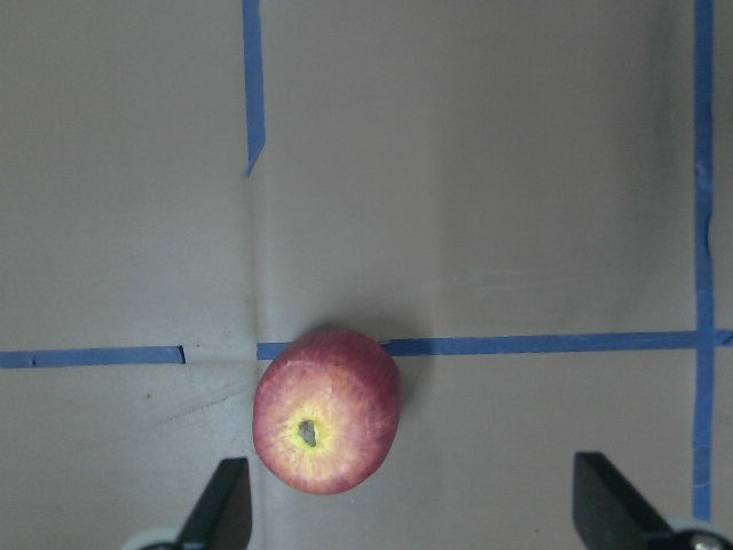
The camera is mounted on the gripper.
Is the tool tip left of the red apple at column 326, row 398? no
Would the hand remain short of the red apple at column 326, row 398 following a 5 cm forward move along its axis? yes
